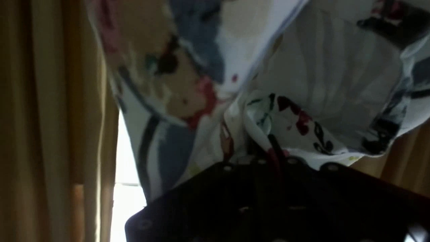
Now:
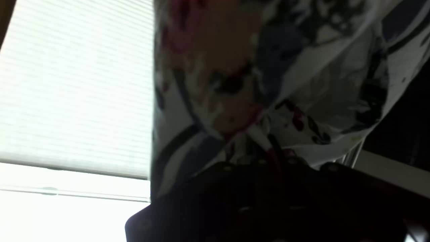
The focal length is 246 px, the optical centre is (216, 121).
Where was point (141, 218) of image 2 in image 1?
on the gripper
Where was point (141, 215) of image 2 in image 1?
on the gripper
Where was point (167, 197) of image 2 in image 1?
on the gripper
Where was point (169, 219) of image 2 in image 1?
on the gripper
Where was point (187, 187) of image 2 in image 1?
on the gripper
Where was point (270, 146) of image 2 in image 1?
on the gripper
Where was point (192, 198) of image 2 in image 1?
on the gripper
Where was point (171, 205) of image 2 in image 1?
on the gripper
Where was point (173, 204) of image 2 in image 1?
on the gripper
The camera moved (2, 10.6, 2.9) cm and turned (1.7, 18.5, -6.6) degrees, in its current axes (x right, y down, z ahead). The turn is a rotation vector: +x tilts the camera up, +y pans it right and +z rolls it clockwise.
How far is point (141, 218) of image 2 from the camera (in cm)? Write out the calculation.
Same point in image 1: it moves with the camera, so can't triangulate
Estimated depth ≈ 8.7 cm
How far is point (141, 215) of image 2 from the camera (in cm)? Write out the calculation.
Same point in image 1: it moves with the camera, so can't triangulate
Estimated depth ≈ 8.9 cm
